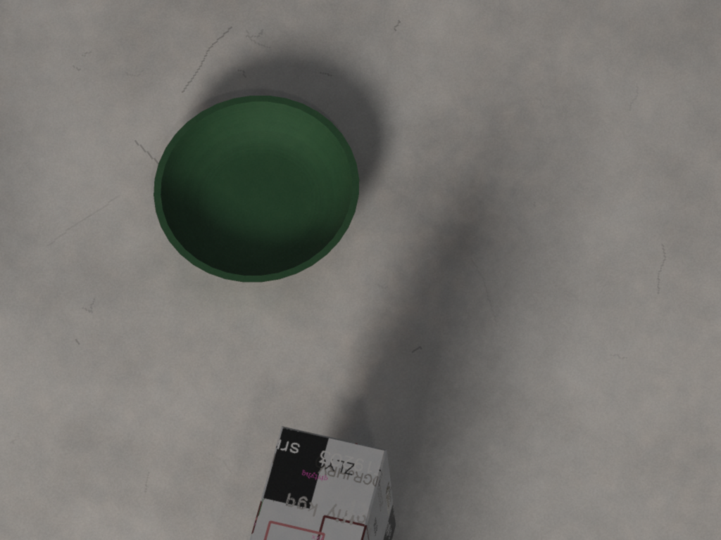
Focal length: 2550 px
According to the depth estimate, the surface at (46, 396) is 105.3 cm from the camera.
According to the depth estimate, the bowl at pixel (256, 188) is 108.1 cm from the camera.
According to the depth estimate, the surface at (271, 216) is 107.6 cm from the camera.
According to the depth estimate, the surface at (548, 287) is 106.1 cm from the camera.
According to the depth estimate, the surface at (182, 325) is 106.3 cm from the camera.
